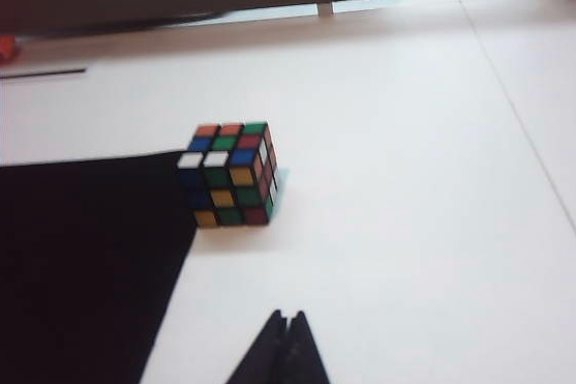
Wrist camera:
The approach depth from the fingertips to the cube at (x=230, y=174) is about 209 mm.
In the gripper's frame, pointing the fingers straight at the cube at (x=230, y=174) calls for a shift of 69 mm left and 107 mm down.
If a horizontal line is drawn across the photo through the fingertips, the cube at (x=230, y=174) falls above it.
